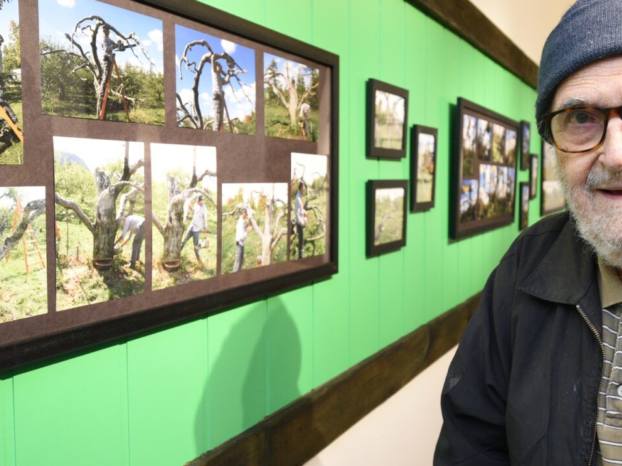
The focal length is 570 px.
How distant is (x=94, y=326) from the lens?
1084 millimetres

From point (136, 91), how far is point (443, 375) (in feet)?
8.39

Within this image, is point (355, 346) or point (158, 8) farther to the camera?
point (355, 346)

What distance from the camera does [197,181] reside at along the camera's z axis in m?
1.31

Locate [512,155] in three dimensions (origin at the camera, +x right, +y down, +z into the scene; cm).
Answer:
(152, -58, 415)

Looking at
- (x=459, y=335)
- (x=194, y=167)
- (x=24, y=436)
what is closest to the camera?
(x=24, y=436)

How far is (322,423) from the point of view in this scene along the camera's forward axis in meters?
1.89

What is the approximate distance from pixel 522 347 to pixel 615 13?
0.70m

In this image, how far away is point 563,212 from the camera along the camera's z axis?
4.47ft

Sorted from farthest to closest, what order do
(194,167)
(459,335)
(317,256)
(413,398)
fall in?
(459,335) → (413,398) → (317,256) → (194,167)

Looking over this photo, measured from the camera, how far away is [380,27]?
2.17 metres

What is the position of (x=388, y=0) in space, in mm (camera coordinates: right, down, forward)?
(308, -923, 2215)

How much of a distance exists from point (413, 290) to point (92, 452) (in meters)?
1.74

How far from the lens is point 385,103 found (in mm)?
2162

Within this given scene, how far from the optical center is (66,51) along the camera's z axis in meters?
1.01

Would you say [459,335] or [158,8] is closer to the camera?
[158,8]

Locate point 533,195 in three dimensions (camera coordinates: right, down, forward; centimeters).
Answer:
(203, -34, 503)

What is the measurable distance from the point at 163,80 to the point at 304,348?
938 mm

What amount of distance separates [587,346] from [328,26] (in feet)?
4.10

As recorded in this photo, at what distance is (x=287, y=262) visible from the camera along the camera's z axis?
1.65 meters

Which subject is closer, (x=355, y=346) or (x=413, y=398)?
(x=355, y=346)

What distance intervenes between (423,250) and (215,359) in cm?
151

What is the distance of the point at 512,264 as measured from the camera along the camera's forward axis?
1309 millimetres
